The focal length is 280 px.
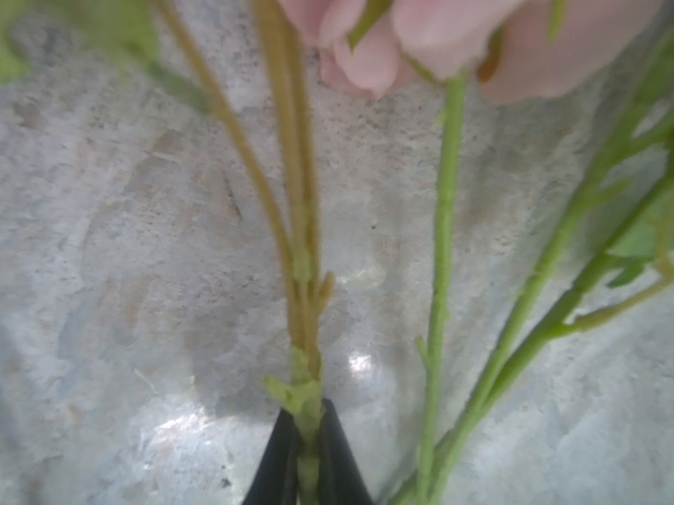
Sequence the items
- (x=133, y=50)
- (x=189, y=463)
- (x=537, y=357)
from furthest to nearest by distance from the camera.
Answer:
(x=537, y=357) → (x=189, y=463) → (x=133, y=50)

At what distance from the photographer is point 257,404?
93 mm

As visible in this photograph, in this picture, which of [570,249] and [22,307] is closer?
[22,307]

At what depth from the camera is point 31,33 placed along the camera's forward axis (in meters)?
0.062

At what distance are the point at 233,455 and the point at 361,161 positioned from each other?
0.101 metres

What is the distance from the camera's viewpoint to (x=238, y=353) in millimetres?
89

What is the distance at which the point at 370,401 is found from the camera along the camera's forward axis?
0.102 m

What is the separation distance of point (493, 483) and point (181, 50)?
0.180 meters

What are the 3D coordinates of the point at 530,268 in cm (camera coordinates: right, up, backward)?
(6.5, -0.5, -10.5)

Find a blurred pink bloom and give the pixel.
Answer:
(472, 39)

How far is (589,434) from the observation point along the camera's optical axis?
127mm

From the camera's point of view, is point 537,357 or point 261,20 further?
point 537,357

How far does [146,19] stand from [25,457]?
128 mm

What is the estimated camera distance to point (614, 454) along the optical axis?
133 mm

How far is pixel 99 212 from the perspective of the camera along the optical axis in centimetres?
7.2

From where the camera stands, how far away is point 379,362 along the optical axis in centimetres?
10.0

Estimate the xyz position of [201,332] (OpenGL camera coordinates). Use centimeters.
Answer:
(-4.3, -2.4, -8.5)

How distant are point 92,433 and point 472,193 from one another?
5.55 inches
